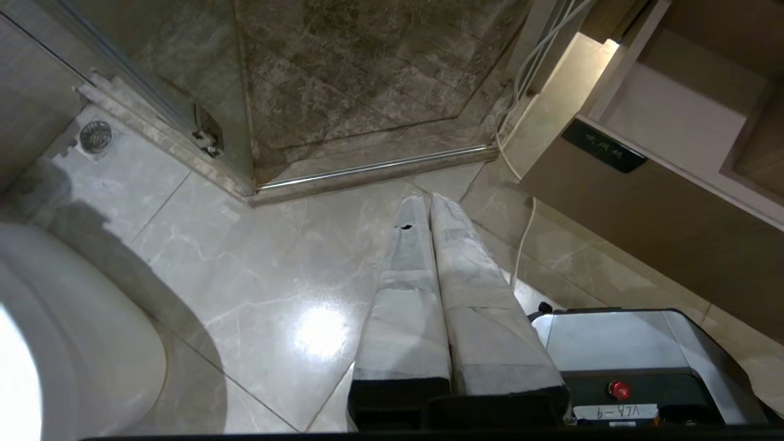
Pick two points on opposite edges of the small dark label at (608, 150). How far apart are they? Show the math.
Real size ≈ 9.9 cm
Edge pixels: (567, 127), (637, 166)
Size in the image = √((637 − 567)² + (166 − 127)²) = 80 px
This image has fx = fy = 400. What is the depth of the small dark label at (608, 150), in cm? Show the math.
Distance = focal length × real size / size in the image = 400 × 9.9 / 80 = 49.5 cm
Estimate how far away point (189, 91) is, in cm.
64.1
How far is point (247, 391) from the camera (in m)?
0.86
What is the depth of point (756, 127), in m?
0.69
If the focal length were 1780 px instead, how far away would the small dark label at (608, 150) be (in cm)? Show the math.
Distance = focal length × real size / size in the image = 1780 × 9.9 / 80 = 220.3 cm
